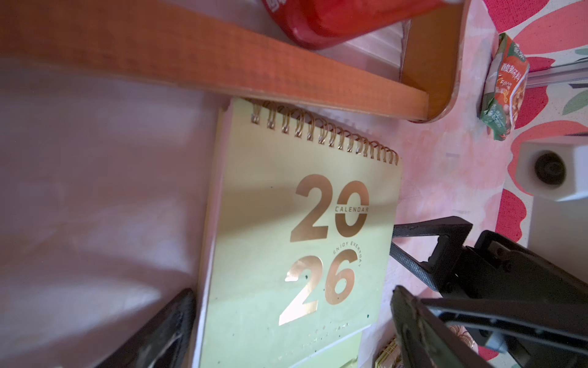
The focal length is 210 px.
**Can you tell how far the point at 473,344 is from the camera? Use a full sentence.**
The picture puts the point at 473,344 at a depth of 20.5 centimeters.

**what depth is the point at 493,188 at
Use a full sentence.**
The point at 493,188 appears at a camera distance of 47.4 centimeters.

**Need the closer of the point at 260,66 and the point at 505,125 to the camera. Use a full sentence.**
Of the point at 260,66 and the point at 505,125, the one in front from the camera's view is the point at 260,66.

**In the actual world, the point at 289,269 is how far from the point at 260,66? Use a full sentence.**
The straight-line distance between the point at 289,269 and the point at 260,66 is 9.3 centimeters.

**Which is more close to camera, the point at 225,68 or the point at 289,269? Use a full sentence.**
Depth-wise, of the point at 225,68 and the point at 289,269, the nearer is the point at 225,68.

